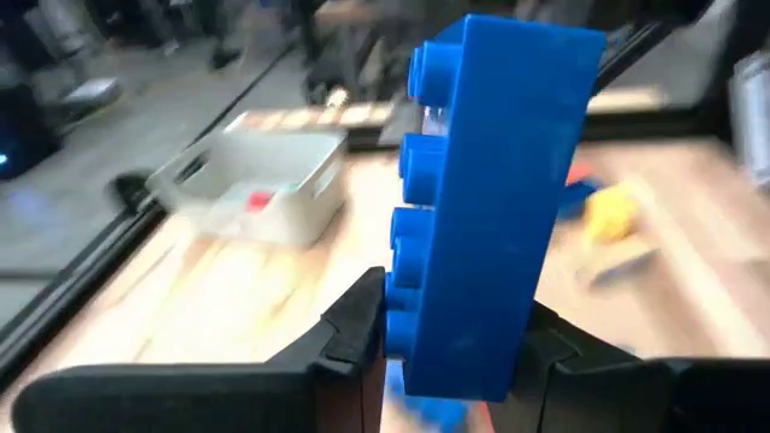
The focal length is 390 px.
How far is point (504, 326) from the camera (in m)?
0.070
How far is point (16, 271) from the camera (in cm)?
186.2
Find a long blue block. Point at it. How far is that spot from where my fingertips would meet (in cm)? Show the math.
Where the fingertips would meet: pixel (424, 288), depth ≈ 11.0 cm
Long blue block: pixel (503, 71), depth ≈ 5.5 cm
Ahead = object depth - fingertip depth = 5.5 - 11.0 = -5.5 cm
Right of the fingertips ≈ 0.6 cm
Down from the fingertips ≈ -4.0 cm
Distance = √(ahead² + right² + down²) = √((-5.5)² + 0.6² + (-4.0)²) = 6.8 cm
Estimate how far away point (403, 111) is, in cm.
64.7
